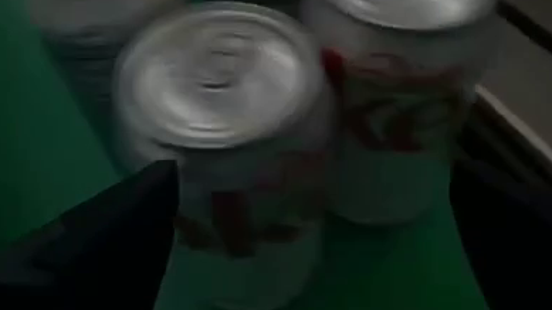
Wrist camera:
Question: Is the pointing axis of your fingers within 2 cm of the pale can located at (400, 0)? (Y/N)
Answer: N

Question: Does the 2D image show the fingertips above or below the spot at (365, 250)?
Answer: above

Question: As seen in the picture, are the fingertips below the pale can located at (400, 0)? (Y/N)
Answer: Y

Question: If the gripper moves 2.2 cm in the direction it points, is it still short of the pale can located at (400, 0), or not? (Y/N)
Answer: Y

